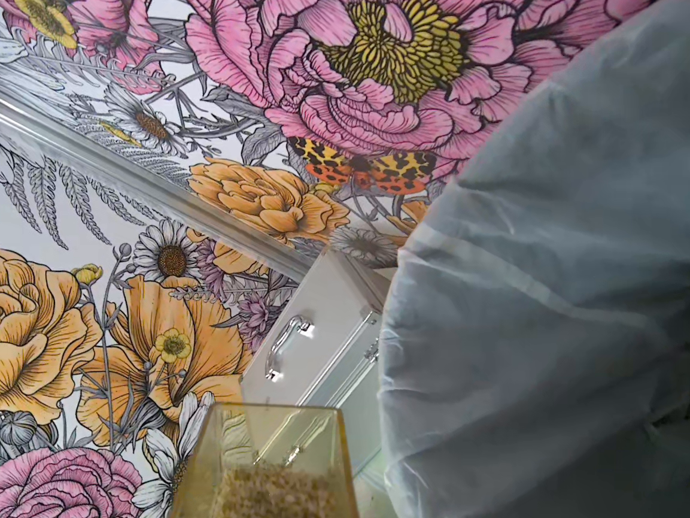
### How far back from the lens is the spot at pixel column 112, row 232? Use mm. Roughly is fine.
607

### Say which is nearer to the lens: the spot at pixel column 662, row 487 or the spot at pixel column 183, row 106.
spot at pixel column 662, row 487

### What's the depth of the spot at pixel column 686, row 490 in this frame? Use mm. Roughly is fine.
283

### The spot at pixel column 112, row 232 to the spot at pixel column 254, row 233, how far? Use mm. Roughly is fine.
245

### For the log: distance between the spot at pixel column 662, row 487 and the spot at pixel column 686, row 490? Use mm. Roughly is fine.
14

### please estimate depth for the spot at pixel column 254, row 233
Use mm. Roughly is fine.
728

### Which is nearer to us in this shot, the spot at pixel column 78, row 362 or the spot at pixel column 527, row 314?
spot at pixel column 527, row 314

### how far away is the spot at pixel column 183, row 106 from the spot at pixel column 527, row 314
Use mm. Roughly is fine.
384

